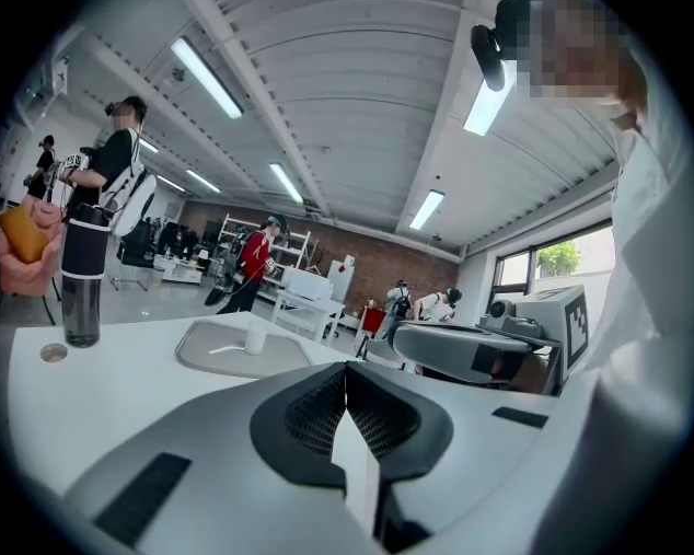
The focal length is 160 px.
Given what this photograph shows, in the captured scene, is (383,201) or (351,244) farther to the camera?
(351,244)

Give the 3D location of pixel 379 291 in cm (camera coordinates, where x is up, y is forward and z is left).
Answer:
(-36.6, 418.0, -82.7)

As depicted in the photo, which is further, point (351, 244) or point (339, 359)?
point (351, 244)

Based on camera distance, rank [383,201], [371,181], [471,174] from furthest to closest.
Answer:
[383,201]
[371,181]
[471,174]

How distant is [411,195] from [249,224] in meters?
4.394

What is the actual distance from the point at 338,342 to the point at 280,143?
11.636 ft

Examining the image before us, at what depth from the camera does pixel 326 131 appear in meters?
1.840

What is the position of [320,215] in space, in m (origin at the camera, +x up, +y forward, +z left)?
(1.664, 4.221, 0.711)

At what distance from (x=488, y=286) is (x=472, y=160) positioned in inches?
98.80

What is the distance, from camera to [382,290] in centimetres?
417.4

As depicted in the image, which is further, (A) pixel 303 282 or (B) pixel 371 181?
(B) pixel 371 181

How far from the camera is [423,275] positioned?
13.432 ft

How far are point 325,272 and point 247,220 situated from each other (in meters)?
3.038

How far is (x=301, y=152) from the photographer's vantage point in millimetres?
2373

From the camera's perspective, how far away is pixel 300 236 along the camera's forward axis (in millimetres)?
3982

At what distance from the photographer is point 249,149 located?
8.036ft

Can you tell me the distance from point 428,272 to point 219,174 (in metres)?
6.393

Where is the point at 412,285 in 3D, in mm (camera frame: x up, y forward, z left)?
(-196, 4103, -1678)

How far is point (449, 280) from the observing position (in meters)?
3.988

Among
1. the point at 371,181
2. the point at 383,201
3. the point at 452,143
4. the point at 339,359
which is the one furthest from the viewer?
the point at 383,201

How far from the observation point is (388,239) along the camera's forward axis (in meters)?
4.091

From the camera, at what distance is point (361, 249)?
170.73 inches

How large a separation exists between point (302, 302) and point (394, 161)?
2.269m
